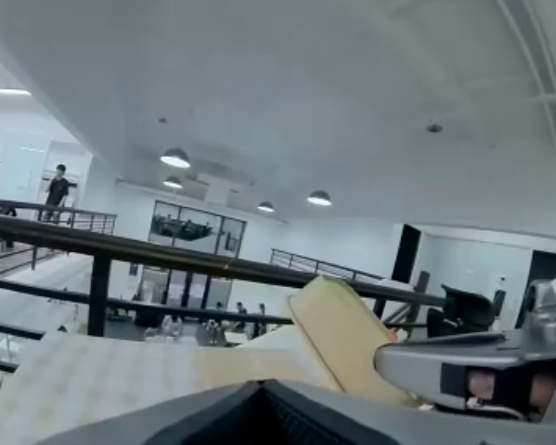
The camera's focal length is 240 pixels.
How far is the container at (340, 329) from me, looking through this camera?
About 19.4 cm.

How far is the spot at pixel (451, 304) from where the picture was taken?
About 101.3 cm.

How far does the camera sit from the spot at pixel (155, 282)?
About 778.3 cm.

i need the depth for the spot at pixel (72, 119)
About 261.3 cm.

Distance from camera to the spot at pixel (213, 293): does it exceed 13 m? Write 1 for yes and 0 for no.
0

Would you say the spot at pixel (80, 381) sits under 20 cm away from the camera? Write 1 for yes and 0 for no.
0

